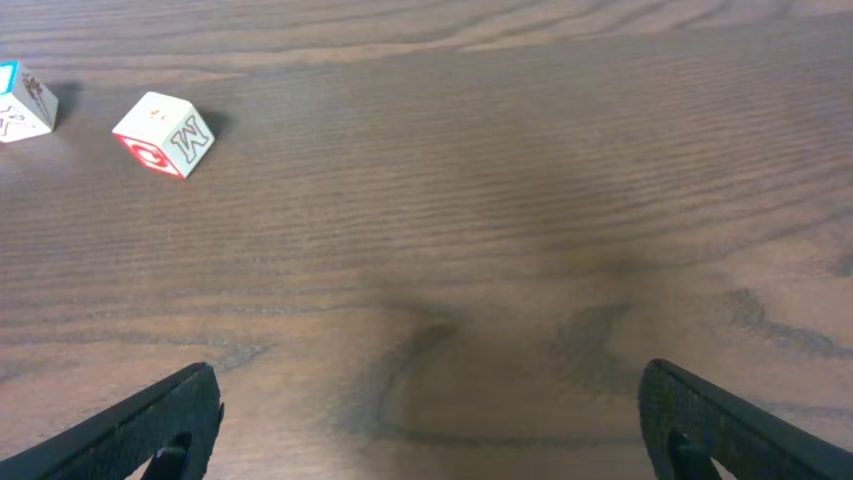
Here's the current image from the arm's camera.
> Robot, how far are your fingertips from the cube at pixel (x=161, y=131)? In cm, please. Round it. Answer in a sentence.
The cube at pixel (x=161, y=131) lies roughly 20 cm from the fingertips.
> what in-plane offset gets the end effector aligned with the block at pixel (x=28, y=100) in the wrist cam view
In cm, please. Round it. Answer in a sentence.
The lateral and vertical move bringing the gripper in line with the block at pixel (x=28, y=100) is 23 cm left and 4 cm up.
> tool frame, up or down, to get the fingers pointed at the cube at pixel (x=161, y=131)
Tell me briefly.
It's up.
